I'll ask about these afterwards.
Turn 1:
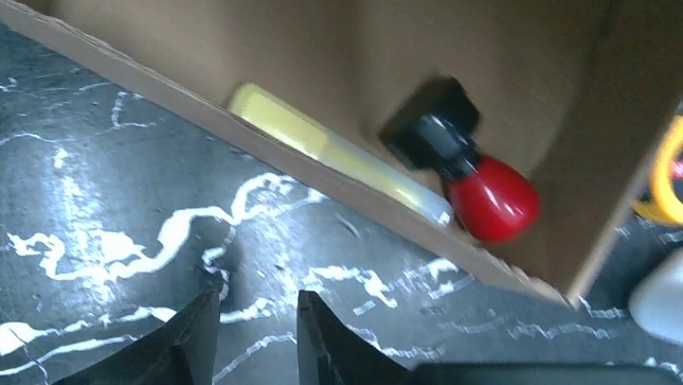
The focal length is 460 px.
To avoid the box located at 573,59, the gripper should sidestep left.
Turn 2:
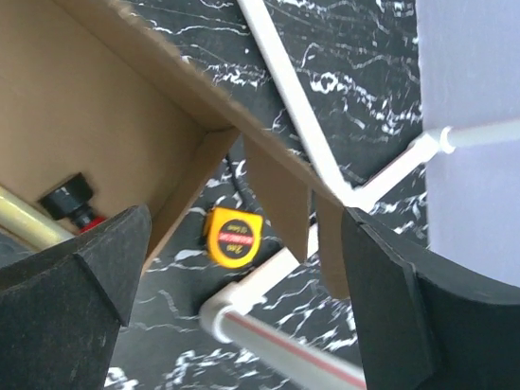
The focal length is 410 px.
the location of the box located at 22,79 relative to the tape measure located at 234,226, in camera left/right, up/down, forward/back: 0.173 metres left, 0.132 metres up and 0.070 metres back
